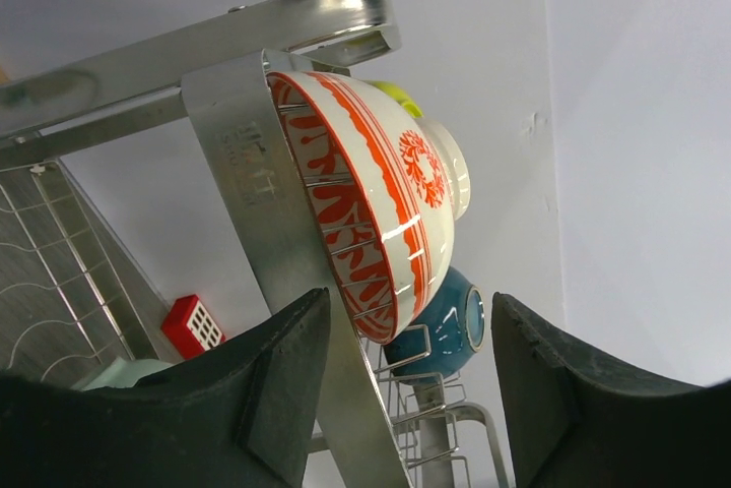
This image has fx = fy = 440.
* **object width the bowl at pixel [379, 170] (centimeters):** 6
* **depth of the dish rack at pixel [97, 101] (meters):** 0.18
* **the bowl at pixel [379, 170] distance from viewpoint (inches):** 5
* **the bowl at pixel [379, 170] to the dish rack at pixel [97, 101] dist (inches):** 6
